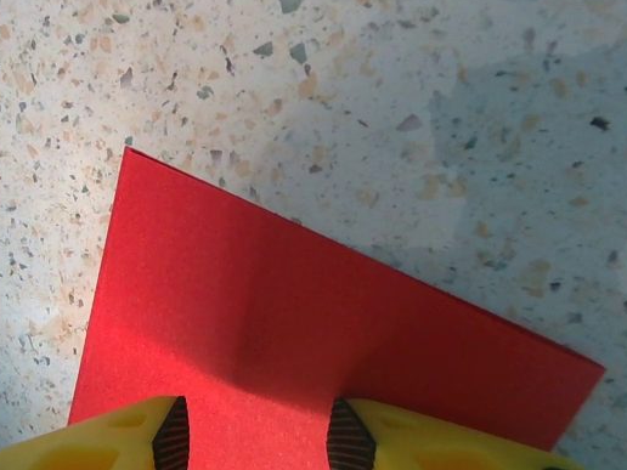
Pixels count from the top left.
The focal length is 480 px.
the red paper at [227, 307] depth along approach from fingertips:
1.5cm
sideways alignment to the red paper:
0.7cm left
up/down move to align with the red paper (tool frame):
1.6cm up
